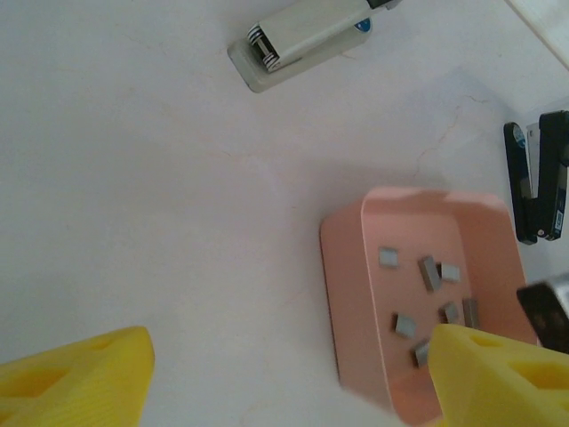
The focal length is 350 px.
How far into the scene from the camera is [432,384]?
235mm

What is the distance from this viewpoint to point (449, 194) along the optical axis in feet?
0.894

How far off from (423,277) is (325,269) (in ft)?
0.340

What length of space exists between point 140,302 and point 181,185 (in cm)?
6.0

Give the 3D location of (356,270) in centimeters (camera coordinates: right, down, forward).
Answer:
(3.9, 3.2, 19.1)

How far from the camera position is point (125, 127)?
0.557 feet

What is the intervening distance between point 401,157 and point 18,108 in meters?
0.256

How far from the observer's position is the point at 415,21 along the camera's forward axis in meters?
0.354

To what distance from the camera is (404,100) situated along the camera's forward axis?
0.314 meters

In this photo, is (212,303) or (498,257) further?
(498,257)

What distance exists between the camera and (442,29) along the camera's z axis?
384mm

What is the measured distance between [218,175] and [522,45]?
570 millimetres

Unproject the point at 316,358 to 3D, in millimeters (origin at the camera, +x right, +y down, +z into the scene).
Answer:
(19, 85, 205)

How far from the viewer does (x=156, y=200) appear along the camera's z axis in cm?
17.1

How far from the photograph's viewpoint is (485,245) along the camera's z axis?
30.4 cm

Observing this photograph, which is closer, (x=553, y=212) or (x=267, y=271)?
(x=267, y=271)

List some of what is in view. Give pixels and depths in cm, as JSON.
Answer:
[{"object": "shallow pink rectangular plastic tray", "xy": [342, 294], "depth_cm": 20.1}, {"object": "white counter", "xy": [160, 205], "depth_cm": 17.2}]

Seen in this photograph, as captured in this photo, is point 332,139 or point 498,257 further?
point 498,257
